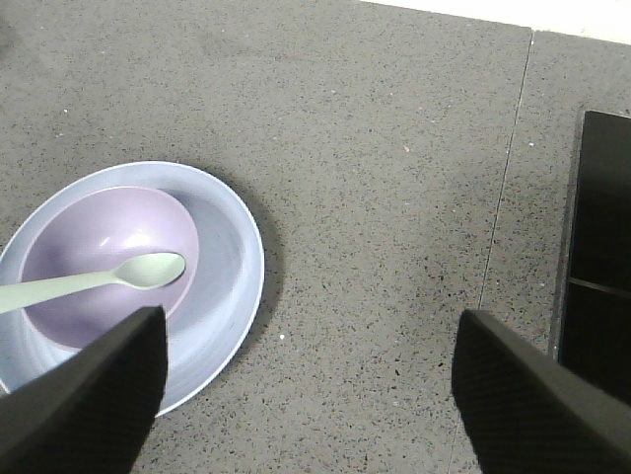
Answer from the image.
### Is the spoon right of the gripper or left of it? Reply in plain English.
For the spoon, it's left.

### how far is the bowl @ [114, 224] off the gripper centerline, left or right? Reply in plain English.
Best guess: 0.172 m left.

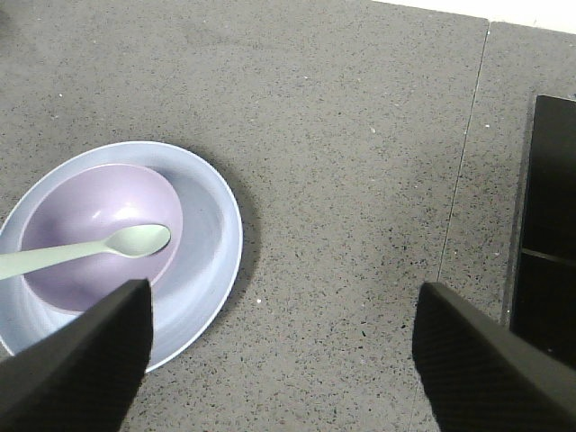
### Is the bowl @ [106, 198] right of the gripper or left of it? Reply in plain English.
For the bowl @ [106, 198], it's left.

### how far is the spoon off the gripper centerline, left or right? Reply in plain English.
Best guess: 0.134 m left.

